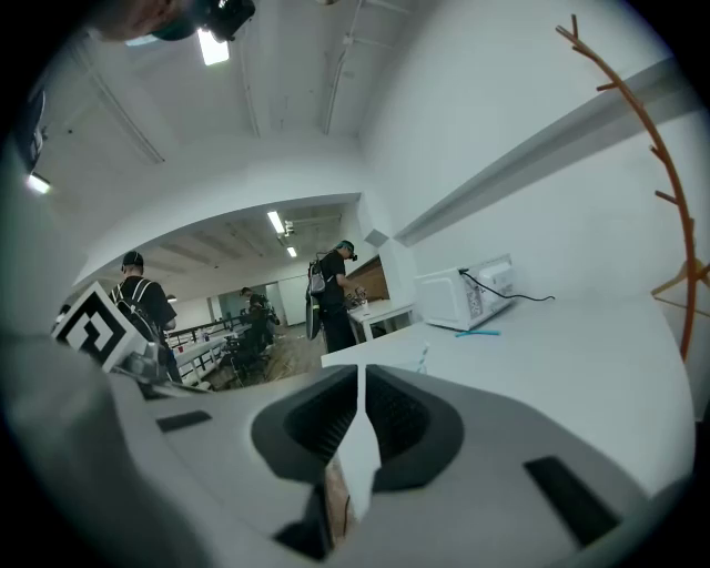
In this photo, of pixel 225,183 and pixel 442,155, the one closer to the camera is pixel 442,155.
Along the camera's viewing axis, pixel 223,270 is 4.42 m out.
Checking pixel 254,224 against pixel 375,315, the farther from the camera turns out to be pixel 254,224.
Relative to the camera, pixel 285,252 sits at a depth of 5.02 m.
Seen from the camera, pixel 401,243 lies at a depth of 1.84 m.
